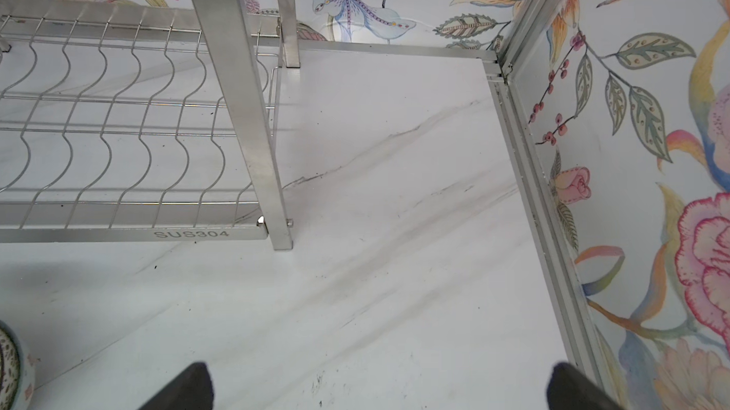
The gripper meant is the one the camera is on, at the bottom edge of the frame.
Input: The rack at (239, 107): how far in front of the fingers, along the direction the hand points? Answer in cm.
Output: 13.5cm
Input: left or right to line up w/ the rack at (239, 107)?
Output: left
